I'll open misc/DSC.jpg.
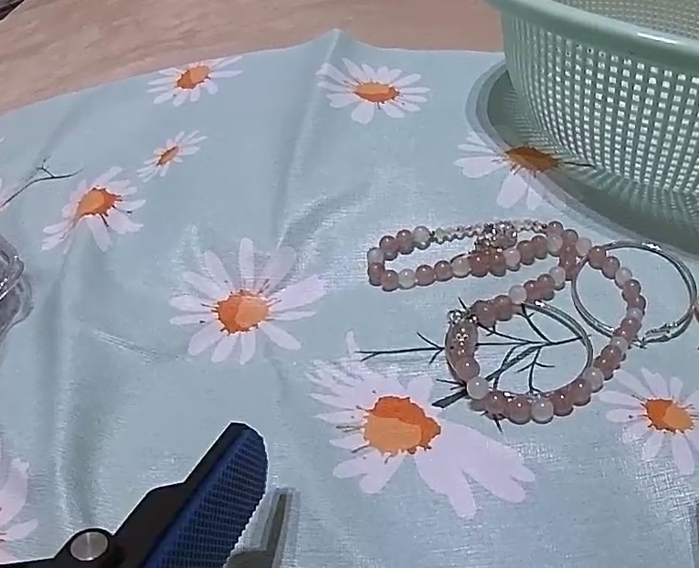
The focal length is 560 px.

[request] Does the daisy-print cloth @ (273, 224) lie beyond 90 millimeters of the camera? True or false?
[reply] true
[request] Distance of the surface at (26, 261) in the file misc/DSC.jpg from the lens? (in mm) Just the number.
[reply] 225
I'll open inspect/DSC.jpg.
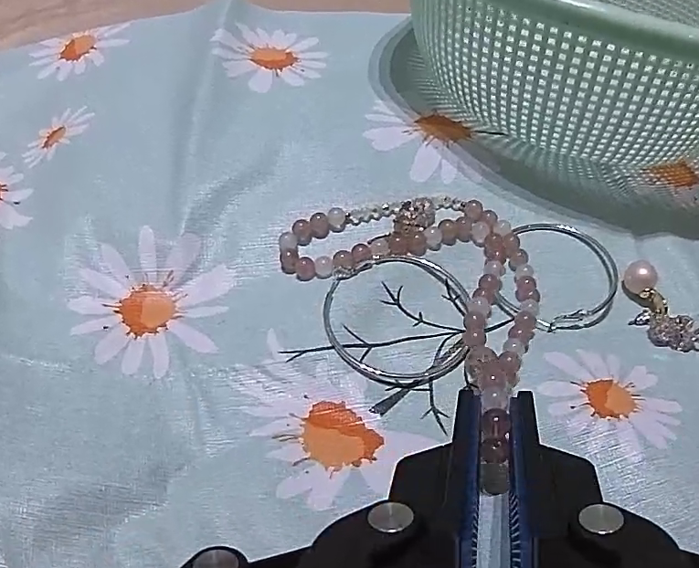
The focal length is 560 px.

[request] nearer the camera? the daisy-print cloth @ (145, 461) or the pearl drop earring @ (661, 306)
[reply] daisy-print cloth
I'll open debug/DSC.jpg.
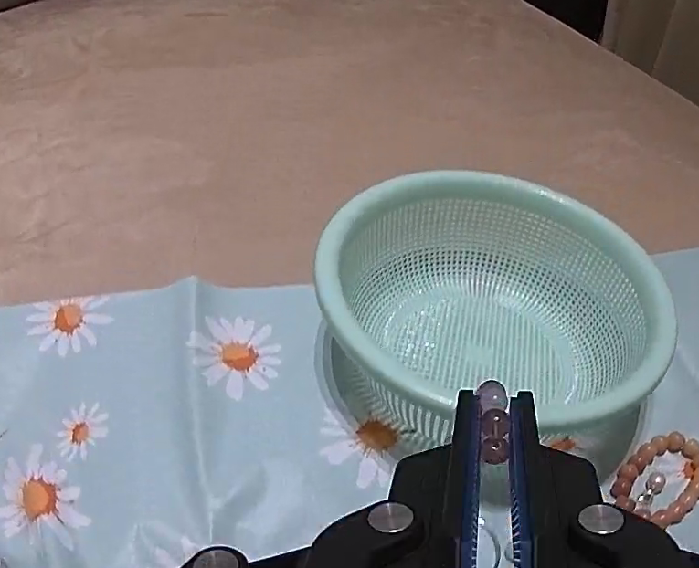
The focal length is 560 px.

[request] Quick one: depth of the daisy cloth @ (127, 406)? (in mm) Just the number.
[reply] 306
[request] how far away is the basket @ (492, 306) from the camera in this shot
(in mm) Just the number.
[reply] 390
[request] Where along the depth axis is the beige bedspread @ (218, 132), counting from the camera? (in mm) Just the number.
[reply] 550
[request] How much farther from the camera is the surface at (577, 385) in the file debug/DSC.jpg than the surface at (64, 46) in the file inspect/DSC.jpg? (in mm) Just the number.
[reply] 52
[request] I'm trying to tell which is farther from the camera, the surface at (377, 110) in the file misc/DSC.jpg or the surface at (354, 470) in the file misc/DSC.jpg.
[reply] surface at (377, 110) in the file misc/DSC.jpg
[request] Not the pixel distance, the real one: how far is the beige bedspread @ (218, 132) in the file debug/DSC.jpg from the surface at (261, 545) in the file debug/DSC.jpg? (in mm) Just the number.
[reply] 413
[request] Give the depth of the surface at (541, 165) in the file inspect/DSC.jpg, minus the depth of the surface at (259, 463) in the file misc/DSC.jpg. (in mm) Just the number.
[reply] 88
